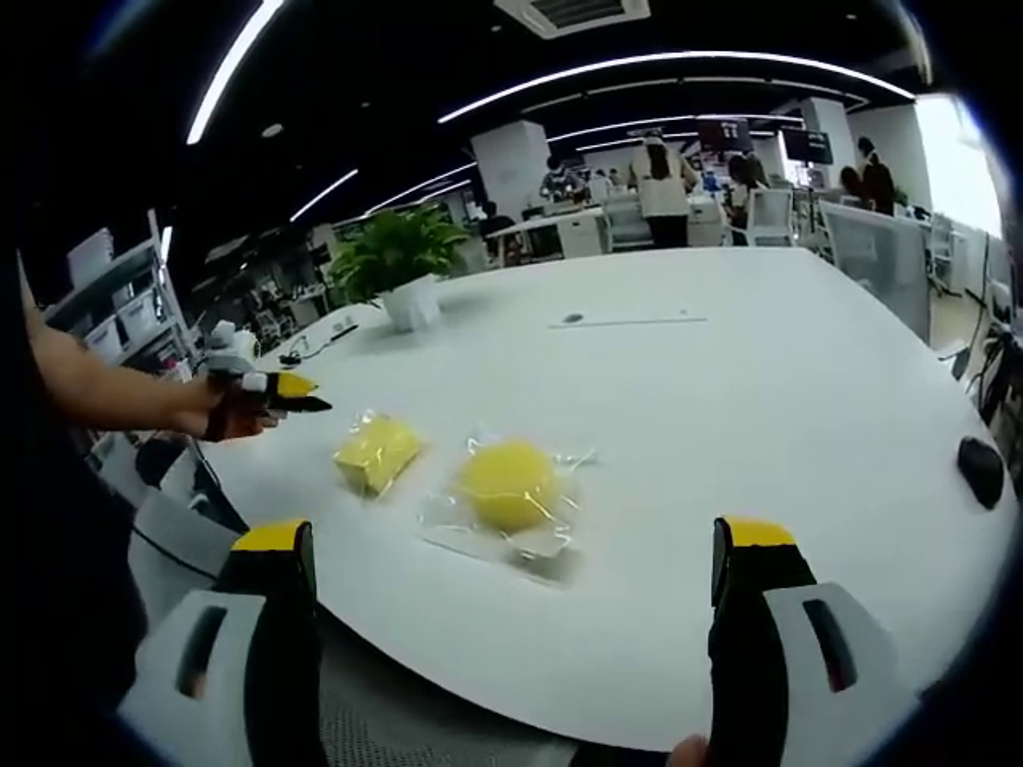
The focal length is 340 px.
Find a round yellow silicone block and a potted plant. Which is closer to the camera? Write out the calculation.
Round yellow silicone block: at (509, 483), depth ≈ 26.4 cm
Potted plant: at (392, 264), depth ≈ 74.7 cm
Compare the depths: 26.4 < 74.7
Closer to the camera: round yellow silicone block
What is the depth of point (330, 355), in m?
0.96
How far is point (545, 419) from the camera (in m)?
0.39
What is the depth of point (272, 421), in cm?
37.1
